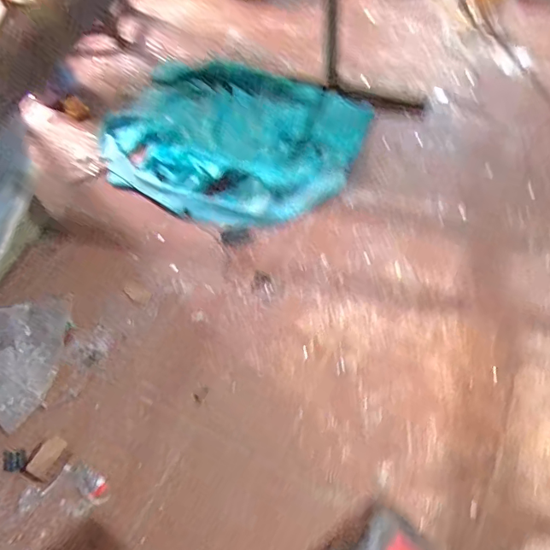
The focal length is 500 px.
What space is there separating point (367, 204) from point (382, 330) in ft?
1.334

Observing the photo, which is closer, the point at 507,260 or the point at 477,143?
the point at 507,260

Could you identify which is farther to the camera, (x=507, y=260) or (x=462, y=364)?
(x=507, y=260)

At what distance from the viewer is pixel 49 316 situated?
1299mm

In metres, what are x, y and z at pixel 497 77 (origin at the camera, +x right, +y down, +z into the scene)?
(0.771, -0.685, 1.732)

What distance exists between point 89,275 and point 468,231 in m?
1.050

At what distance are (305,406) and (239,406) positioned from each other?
14.8 centimetres

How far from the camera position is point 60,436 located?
112.4cm

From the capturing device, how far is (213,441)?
3.588 feet

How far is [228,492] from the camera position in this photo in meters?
1.042

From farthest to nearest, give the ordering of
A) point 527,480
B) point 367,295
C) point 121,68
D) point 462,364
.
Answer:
point 121,68 > point 367,295 > point 462,364 > point 527,480

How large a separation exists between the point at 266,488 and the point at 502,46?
182.0 centimetres

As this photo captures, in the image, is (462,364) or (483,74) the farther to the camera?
(483,74)

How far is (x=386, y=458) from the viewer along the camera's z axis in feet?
3.443

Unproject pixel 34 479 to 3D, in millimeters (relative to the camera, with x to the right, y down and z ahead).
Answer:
(-516, 439, 1073)

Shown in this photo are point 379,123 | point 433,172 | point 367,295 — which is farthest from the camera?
point 379,123

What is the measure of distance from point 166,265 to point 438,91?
1.144 meters

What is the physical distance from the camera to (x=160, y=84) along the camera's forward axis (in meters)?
1.822

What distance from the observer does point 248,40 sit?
2192 millimetres

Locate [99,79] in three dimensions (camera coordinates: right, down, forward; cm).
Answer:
(-75.9, -84.4, 216.2)

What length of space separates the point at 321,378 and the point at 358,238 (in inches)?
16.75

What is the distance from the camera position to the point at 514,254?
4.316ft

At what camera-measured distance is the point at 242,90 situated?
1822mm
